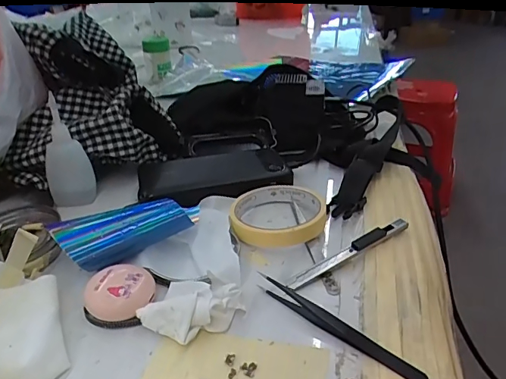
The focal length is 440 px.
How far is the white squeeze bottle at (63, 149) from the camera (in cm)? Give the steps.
Edges: (50, 91), (74, 206)
Real span: about 11.5 cm
Span in the image = sqrt((74 - 50)^2 + (206 - 91)^2) = 117 px
Distance from the camera = focal length * real span / span in the image = 440 * 11.5 / 117 = 43.2 cm
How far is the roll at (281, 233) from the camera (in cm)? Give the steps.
Edges: (229, 216), (327, 216)
Real span: about 9.1 cm
Span in the image = 327 - 229 = 98 px
Distance from the camera = focal length * real span / span in the image = 440 * 9.1 / 98 = 40.9 cm
